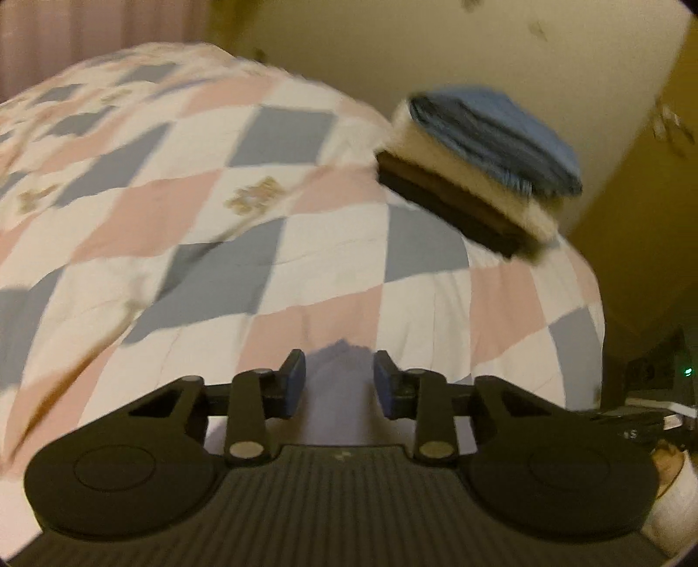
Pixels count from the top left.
the point at (182, 74) camera distance: 23.6 inches.
far object the point at (273, 325) vs the point at (275, 258): The point at (275, 258).
Distance (the point at (578, 391), the point at (275, 258)): 14.6 inches.
camera range to the point at (578, 391): 11.0 inches.
camera-nearest of the point at (316, 67) and the point at (205, 100): The point at (205, 100).
est. distance the point at (182, 74) to the point at (273, 325): 27.6 inches.
